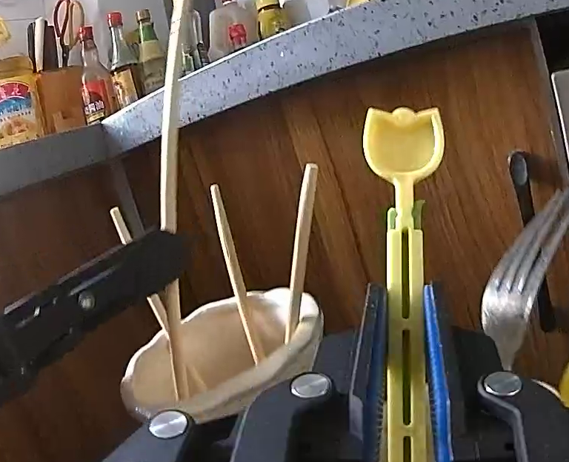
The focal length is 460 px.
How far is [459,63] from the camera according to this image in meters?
0.30

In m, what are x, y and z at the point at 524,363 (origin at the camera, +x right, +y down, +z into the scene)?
(0.206, 0.124, 0.354)

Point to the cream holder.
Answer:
(222, 369)

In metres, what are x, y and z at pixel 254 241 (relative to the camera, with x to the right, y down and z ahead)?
(-0.030, 0.011, 0.458)

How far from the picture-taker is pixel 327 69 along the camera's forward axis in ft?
1.06

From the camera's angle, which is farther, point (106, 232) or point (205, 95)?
point (106, 232)

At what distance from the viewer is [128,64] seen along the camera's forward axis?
0.77 m

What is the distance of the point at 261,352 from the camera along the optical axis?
0.19 metres

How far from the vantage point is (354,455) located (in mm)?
69

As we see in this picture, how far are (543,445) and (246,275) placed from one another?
431mm

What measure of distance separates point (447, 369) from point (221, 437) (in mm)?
46

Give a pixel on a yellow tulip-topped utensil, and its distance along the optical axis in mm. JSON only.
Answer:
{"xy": [404, 147], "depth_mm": 146}

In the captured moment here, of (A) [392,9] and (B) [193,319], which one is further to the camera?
(A) [392,9]

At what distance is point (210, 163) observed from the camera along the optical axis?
45.3 centimetres

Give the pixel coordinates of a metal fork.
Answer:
[518, 273]

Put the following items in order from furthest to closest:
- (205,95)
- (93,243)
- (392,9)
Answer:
(93,243) > (205,95) > (392,9)

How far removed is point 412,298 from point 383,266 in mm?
276

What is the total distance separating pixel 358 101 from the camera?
1.143 ft

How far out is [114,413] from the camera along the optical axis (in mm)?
475

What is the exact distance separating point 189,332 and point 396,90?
23.8cm
